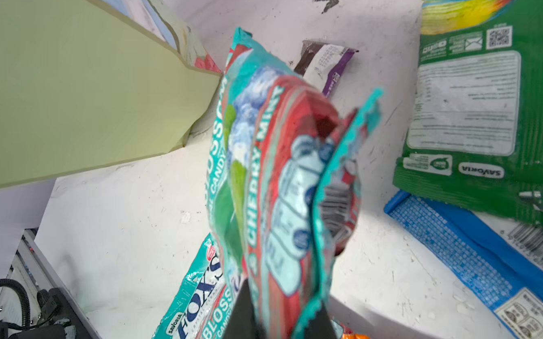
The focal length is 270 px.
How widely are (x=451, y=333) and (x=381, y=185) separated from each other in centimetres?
9.4

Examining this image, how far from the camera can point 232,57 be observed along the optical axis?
119mm

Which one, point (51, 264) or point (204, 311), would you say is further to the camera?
point (51, 264)

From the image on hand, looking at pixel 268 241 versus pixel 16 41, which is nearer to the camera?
pixel 268 241

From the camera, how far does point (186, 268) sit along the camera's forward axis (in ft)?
1.047

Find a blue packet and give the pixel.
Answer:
[522, 277]

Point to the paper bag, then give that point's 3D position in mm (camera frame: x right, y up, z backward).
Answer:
(38, 88), at (-108, 36, -125)

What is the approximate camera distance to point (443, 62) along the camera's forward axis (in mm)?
175

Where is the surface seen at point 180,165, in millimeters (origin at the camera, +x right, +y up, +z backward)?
(-117, 6, -356)

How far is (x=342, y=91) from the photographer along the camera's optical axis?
24.6cm

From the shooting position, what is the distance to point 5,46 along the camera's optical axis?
0.102 meters

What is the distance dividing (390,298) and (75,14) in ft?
0.803

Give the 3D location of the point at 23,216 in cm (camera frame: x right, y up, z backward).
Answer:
(-52.4, -8.8, -60.2)

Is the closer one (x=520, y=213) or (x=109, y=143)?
(x=520, y=213)

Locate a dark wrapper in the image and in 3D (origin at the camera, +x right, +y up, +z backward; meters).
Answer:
(329, 67), at (0.052, 0.087, -0.235)

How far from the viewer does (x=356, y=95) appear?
0.781 ft

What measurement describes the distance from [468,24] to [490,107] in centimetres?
5.4

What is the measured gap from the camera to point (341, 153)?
0.222 feet

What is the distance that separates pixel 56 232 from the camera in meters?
0.518

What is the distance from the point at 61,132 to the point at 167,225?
0.211 metres
